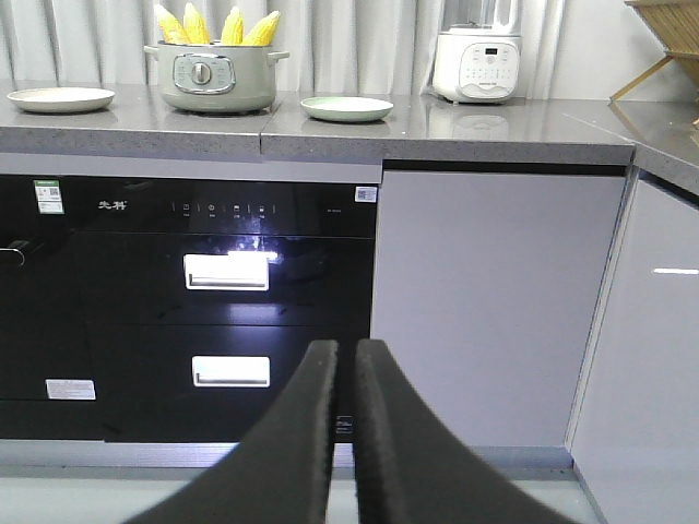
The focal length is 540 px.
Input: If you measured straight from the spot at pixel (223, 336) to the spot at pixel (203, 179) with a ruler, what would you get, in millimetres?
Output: roughly 343 mm
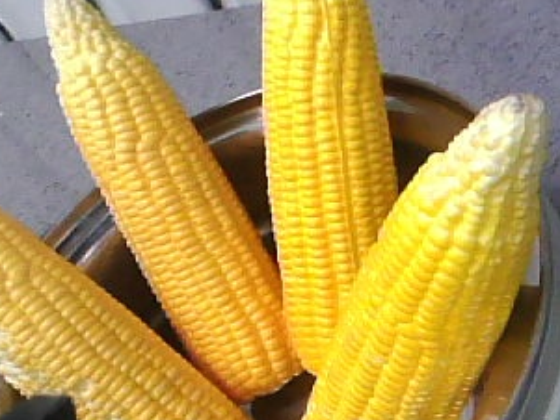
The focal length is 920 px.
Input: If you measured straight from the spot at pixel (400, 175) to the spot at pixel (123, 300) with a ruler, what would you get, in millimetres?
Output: roughly 135 mm
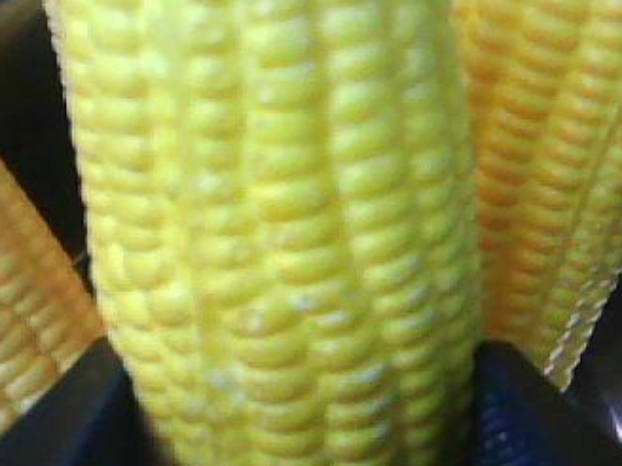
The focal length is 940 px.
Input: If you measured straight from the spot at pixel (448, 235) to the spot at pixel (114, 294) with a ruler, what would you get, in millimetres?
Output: roughly 37 mm
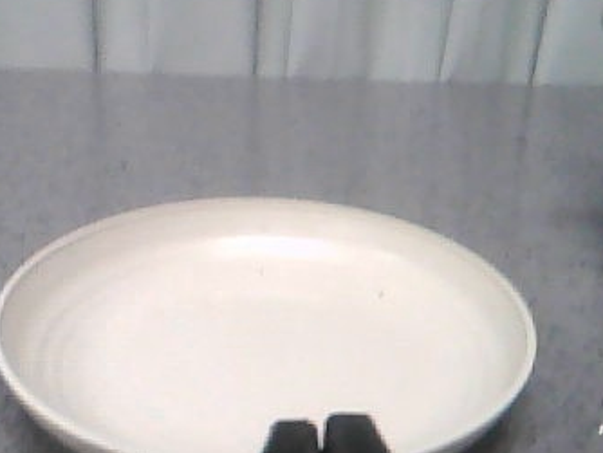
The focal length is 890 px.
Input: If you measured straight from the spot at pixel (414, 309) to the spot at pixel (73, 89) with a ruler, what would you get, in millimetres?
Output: roughly 410 mm
